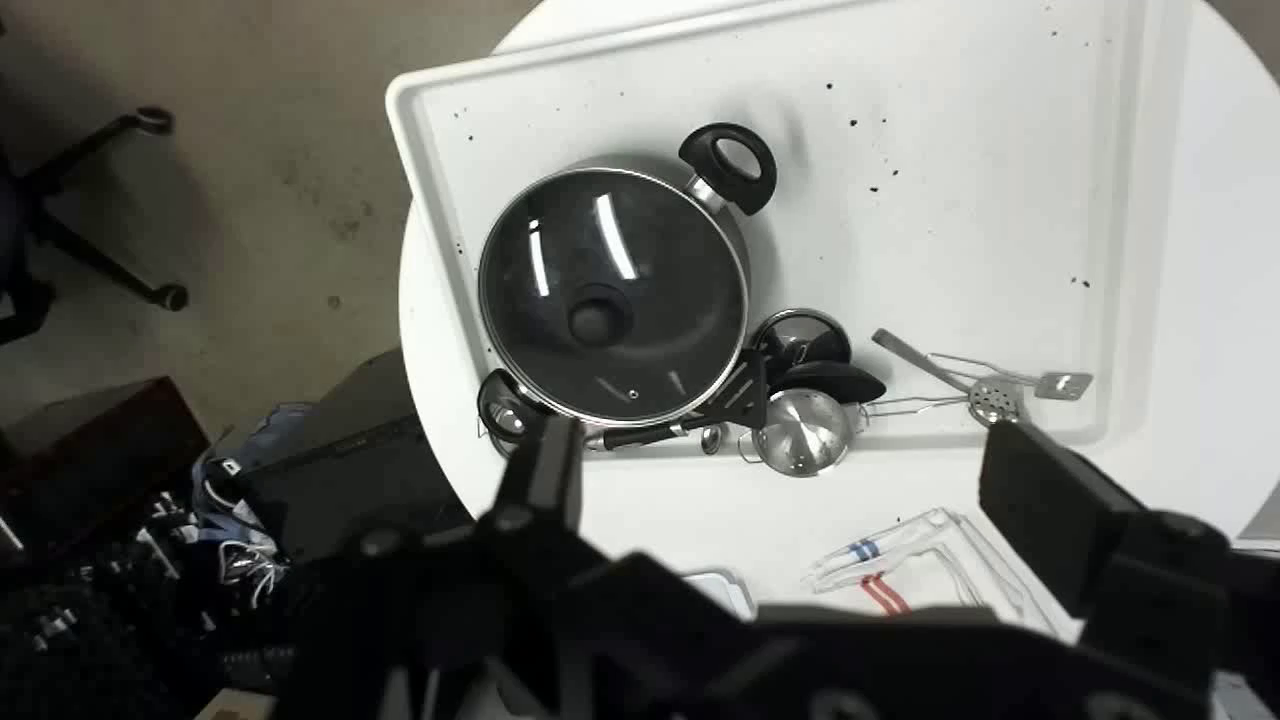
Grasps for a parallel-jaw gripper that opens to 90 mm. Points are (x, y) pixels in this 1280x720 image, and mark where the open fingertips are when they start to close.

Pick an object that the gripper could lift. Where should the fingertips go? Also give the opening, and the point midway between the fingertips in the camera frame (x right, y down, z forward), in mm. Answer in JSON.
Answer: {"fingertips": [[596, 263], [611, 350]], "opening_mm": 88, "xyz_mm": [-33, -47, 630]}

